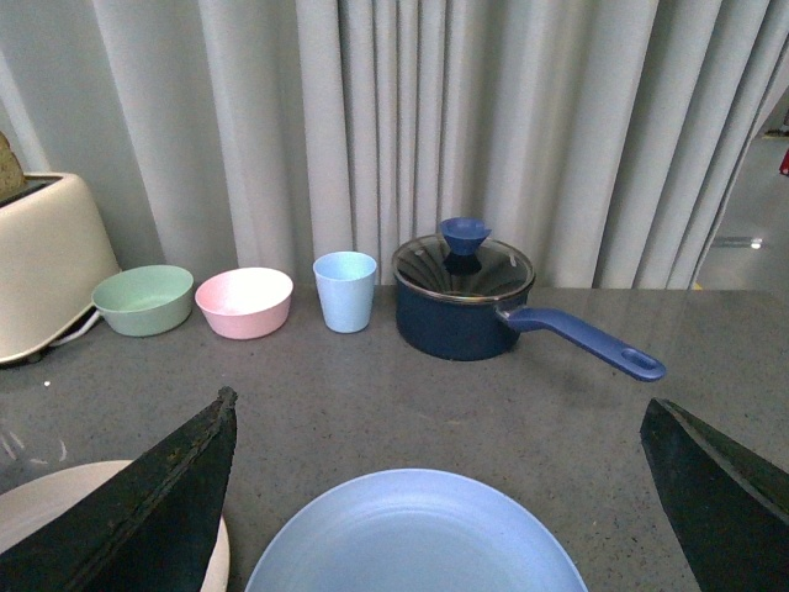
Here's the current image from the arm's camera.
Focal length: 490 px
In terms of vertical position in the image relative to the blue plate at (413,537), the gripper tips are further up.
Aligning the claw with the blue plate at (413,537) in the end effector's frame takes 6 millimeters to the right and 268 millimeters down.
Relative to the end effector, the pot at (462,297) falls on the right.
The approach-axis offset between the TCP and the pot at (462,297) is 378 millimeters.
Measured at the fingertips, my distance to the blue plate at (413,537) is 309 millimeters.
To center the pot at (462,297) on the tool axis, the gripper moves 62 millimeters to the right and 187 millimeters down.
